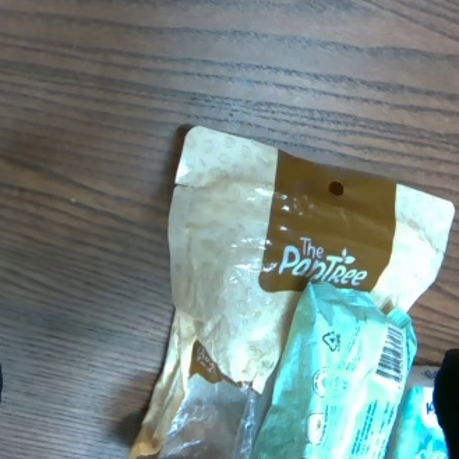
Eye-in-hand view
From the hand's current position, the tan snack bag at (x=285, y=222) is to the right.
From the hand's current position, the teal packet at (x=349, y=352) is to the right.
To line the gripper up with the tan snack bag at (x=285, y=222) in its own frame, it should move 3.2 cm to the right and 2.1 cm down.
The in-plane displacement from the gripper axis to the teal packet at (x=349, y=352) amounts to 6.1 cm to the right and 7.3 cm down.
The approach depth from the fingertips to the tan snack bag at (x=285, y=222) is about 10.7 cm.
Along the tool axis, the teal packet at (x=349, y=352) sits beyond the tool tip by 8.2 cm.
